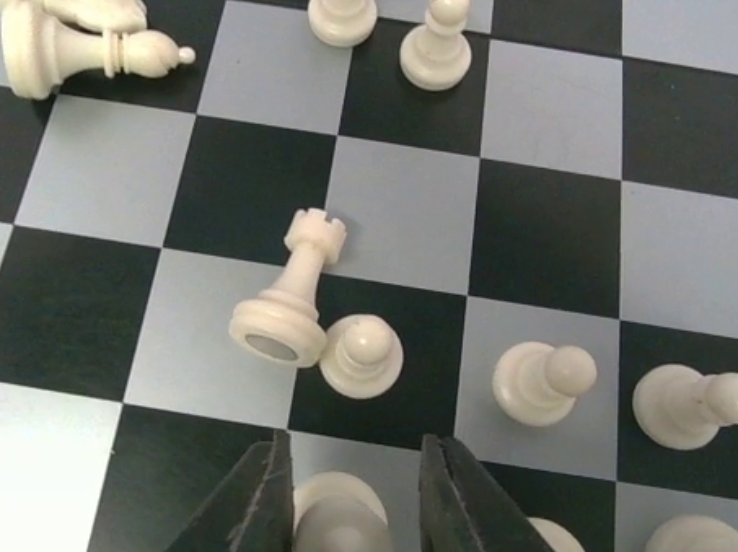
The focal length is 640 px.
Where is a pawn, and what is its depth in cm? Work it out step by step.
Location: (434, 49)
Edge pixels: (406, 36), (463, 36)
Span in pixels = 463 - 406 = 57 px
True span ≈ 1.3 cm
Depth = focal length * true span / span in pixels = 640 * 1.3 / 57 = 14.6 cm
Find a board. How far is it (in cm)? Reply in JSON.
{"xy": [632, 188], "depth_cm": 13.9}
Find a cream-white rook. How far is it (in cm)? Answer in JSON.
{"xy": [96, 4], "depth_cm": 13.9}
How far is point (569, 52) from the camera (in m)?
0.149
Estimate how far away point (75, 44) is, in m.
0.131
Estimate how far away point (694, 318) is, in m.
0.130
